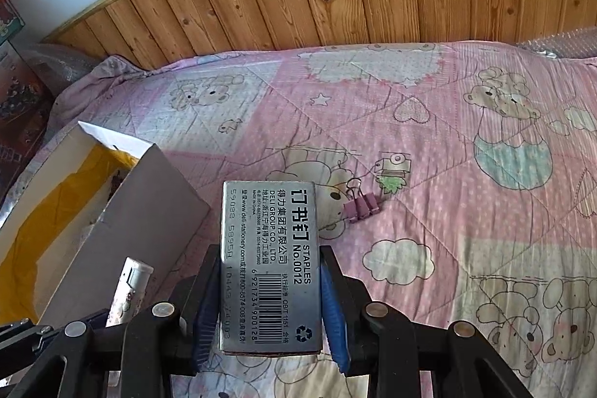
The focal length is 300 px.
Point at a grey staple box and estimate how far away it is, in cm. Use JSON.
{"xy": [270, 263], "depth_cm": 10.6}
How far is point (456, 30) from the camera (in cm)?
38.2
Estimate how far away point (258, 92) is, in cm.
46.5
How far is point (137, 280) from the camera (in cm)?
14.4
